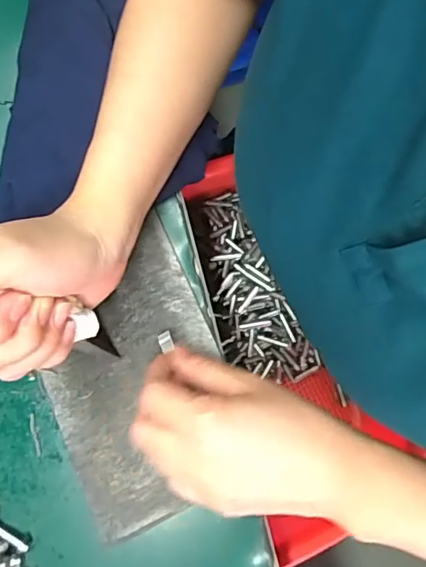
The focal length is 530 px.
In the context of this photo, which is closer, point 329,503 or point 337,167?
point 337,167

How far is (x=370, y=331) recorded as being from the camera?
23.5cm

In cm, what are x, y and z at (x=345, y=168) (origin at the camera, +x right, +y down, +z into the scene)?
(5.2, -4.8, 21.2)

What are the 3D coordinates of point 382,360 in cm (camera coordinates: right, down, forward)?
(6.9, 2.9, 23.6)

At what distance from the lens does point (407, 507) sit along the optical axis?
0.30m

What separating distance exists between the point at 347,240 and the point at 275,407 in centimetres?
10.9

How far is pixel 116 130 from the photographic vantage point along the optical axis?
0.890 ft

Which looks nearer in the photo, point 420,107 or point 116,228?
point 420,107

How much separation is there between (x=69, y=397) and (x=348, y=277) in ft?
0.66

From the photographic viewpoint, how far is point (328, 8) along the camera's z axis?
193 mm

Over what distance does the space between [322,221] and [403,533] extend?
173 millimetres

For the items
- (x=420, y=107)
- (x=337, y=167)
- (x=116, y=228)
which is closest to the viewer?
(x=420, y=107)

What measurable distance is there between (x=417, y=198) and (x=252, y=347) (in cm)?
28.0

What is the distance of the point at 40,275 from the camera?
0.24 meters

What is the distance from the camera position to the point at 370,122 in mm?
197

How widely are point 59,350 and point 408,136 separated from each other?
0.20m

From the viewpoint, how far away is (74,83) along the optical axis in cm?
30.3

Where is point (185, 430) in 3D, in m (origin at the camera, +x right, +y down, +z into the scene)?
(-0.016, 0.074, 0.291)

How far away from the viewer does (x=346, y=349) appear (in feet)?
0.81

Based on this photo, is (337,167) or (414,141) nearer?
(414,141)

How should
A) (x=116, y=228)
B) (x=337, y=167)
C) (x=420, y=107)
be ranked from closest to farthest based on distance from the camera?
(x=420, y=107) → (x=337, y=167) → (x=116, y=228)

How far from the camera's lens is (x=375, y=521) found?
298 mm

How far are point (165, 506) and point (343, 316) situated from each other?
18.3 cm
